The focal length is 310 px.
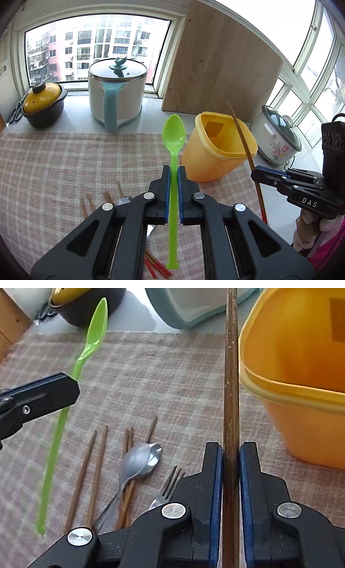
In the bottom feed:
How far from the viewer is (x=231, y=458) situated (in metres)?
0.123

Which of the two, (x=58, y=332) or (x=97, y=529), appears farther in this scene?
(x=58, y=332)

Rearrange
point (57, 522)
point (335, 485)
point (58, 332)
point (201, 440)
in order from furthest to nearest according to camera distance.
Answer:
point (58, 332) > point (57, 522) > point (201, 440) > point (335, 485)

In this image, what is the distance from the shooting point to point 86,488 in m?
0.370

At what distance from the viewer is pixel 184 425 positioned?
1.146 feet

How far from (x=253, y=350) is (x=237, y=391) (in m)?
0.080

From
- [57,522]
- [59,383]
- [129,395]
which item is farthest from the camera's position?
[129,395]

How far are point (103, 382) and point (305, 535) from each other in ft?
1.369

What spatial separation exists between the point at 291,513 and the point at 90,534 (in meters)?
0.055

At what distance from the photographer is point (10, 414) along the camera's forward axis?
0.150 m

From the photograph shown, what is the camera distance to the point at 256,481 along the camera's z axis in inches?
3.70

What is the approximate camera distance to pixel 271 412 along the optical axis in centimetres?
20.4

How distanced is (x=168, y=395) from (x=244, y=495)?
0.299 m

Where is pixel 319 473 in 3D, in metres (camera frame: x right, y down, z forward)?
(0.131, 0.046, 0.256)

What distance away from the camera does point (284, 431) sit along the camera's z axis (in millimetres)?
225

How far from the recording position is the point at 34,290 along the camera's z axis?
0.692m

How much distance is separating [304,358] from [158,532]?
23.1 cm

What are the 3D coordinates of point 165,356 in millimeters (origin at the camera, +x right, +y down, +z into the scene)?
(-11, -100, 420)

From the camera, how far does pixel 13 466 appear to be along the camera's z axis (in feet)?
1.499

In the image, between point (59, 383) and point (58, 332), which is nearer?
point (59, 383)

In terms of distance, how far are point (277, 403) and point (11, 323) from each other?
0.737 metres

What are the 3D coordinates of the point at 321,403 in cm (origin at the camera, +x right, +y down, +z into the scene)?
(7.7, -1.1, 14.5)
